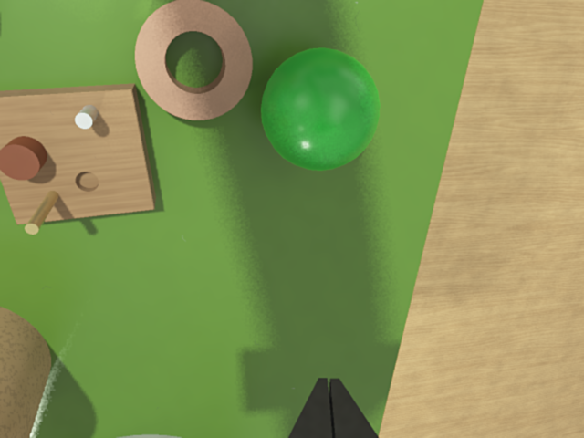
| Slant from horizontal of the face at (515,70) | 0° |
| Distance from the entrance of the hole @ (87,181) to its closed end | 0.2in |
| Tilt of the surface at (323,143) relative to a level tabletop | 22° |
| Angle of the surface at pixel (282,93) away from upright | 28° |
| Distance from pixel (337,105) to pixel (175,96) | 3.6in |
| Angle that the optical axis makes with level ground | 59° |
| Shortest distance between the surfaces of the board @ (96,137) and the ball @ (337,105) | 2.7in |
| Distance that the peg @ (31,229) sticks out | 1.6in |
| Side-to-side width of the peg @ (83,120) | 0.3in |
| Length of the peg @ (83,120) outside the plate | 0.7in |
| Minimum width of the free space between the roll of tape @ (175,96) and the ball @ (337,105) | 0.4in |
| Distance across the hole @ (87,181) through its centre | 0.5in |
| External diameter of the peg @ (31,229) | 0.2in |
